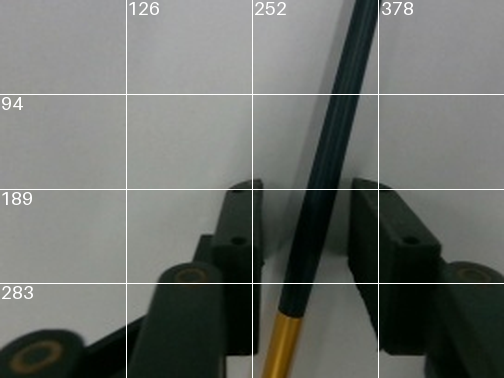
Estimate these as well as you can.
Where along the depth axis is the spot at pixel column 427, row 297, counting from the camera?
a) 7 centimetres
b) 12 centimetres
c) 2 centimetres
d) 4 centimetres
a
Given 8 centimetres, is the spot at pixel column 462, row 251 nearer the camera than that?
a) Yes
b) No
b
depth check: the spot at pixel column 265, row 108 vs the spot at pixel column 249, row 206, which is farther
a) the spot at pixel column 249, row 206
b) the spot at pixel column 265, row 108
b
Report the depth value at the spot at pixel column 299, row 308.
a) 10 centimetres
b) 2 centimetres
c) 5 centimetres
a
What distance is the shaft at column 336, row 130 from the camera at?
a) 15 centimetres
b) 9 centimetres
b
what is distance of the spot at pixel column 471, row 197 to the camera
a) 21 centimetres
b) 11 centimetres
b
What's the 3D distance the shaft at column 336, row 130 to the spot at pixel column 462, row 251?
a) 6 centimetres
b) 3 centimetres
a
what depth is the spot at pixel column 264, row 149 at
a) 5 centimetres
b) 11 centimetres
b
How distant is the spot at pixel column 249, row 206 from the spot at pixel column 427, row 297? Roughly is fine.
4 centimetres.
